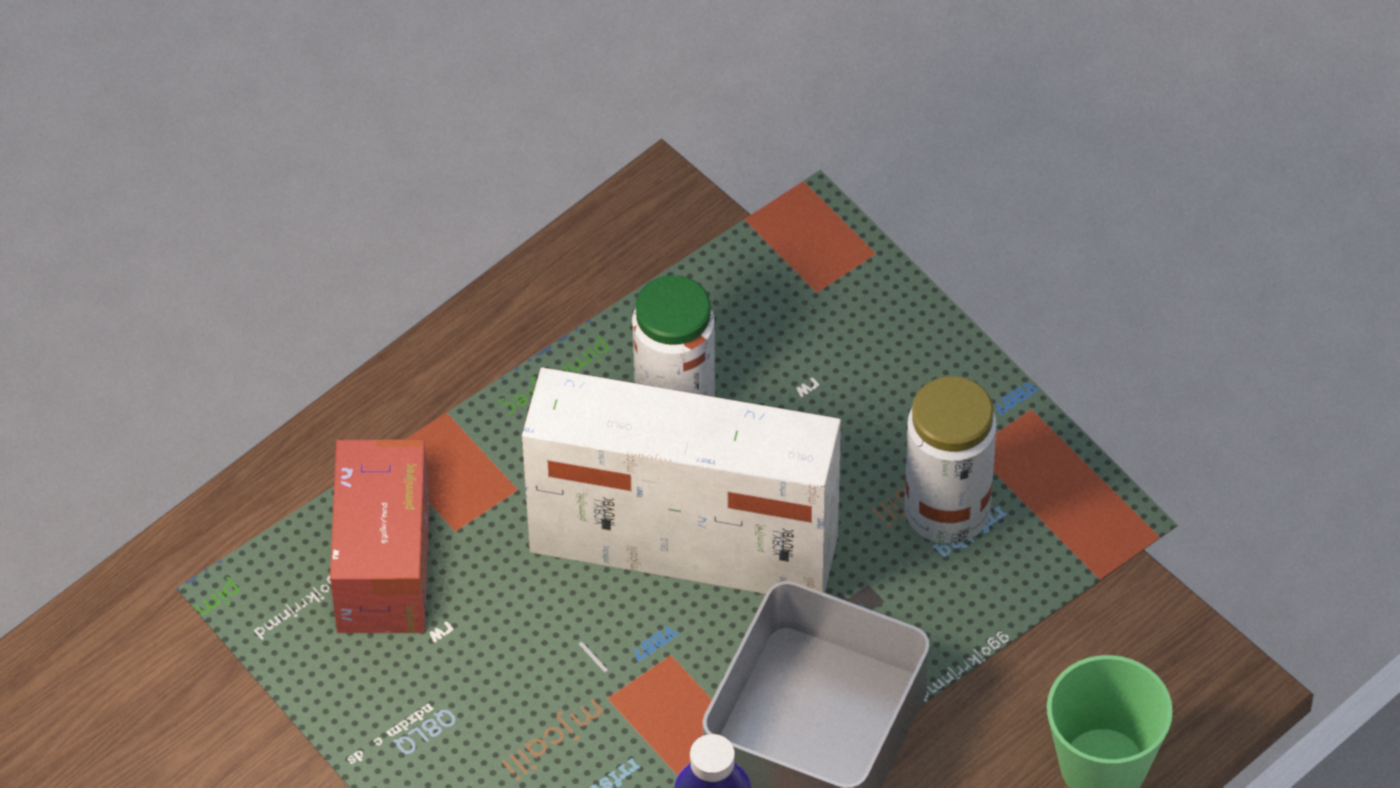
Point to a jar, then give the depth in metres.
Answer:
[674, 336], 3.900 metres

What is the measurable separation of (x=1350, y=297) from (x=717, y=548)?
133.1 cm

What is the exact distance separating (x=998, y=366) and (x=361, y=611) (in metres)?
0.533

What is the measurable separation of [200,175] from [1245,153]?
101.9 centimetres

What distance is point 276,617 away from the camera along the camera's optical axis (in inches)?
154.17

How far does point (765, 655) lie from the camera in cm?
389.0

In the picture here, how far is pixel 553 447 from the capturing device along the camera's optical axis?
3.818m

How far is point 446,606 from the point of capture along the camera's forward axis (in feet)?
12.861

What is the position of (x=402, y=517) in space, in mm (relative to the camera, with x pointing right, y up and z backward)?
(-218, -91, -3872)

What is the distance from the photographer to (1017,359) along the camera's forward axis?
5.014m

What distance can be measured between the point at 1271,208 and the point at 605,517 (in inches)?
55.23

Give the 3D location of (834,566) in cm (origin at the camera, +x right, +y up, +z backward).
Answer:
(10.0, -12.9, -393.7)

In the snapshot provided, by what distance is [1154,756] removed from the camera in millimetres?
3784

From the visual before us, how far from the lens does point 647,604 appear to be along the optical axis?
3.919 meters

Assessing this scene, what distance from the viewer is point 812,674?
3881 millimetres

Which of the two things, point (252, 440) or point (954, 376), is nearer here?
point (954, 376)

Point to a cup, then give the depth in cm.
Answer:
[1108, 721], 384.6 cm

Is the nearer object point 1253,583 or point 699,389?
point 699,389
